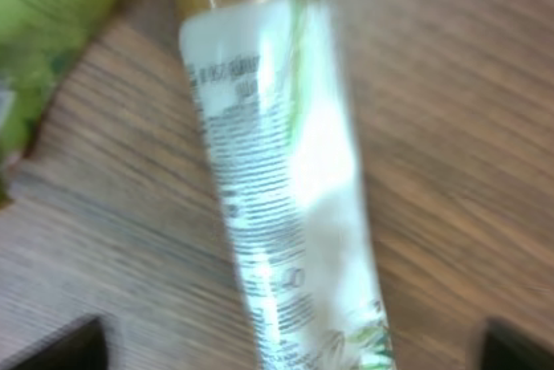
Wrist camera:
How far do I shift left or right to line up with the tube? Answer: left 0.9 centimeters
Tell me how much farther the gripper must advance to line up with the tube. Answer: 5.0 centimeters
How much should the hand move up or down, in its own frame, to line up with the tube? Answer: up 5.4 centimeters
